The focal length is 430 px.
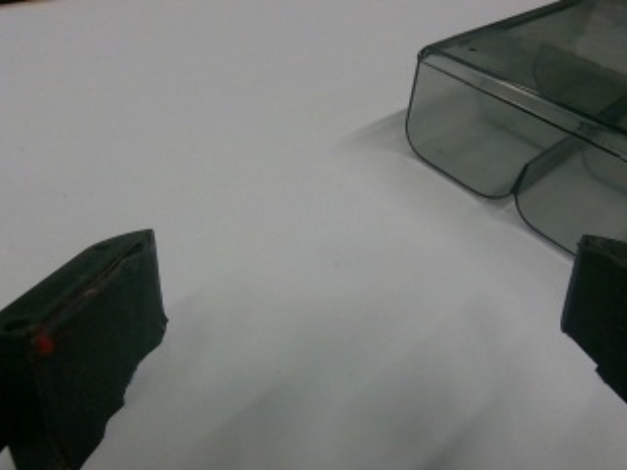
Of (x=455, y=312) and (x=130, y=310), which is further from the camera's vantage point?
(x=455, y=312)

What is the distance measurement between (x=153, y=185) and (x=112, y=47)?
0.15 metres

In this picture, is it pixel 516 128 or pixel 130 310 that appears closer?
pixel 130 310

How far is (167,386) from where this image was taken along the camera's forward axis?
0.13m

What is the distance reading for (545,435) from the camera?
0.12 meters

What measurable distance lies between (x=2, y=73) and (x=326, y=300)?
24.2cm

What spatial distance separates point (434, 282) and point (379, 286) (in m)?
0.02

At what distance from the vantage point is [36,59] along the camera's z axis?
0.869ft

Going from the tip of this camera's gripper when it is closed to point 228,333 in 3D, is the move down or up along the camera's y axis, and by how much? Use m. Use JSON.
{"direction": "down", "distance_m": 0.025}

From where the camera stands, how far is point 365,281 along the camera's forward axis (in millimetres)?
156

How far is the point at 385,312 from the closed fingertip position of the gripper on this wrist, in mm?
41

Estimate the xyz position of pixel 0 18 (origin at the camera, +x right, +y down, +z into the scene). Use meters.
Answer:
(-0.221, -0.153, 0.304)

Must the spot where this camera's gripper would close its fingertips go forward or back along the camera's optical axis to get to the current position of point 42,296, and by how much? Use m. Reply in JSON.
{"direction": "back", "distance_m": 0.048}

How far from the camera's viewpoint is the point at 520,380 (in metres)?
0.13

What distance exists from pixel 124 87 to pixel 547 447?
261 mm

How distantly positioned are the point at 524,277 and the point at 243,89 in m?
0.18

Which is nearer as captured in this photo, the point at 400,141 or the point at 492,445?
the point at 492,445

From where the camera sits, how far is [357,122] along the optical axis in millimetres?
229

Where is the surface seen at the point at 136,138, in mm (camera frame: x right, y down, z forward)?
(-88, -48, 212)

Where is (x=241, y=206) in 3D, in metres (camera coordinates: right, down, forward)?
(-0.030, -0.012, 0.181)

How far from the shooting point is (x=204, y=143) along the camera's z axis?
211mm

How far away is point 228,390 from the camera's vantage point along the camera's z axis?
0.13 m

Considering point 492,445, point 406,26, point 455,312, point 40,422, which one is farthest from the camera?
point 406,26

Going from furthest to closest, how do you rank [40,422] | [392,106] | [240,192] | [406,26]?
[406,26], [392,106], [240,192], [40,422]

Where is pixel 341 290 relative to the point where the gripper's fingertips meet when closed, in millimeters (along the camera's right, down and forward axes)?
(-2, 12, 39)

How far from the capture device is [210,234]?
0.555 ft

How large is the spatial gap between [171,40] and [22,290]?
21.0 cm
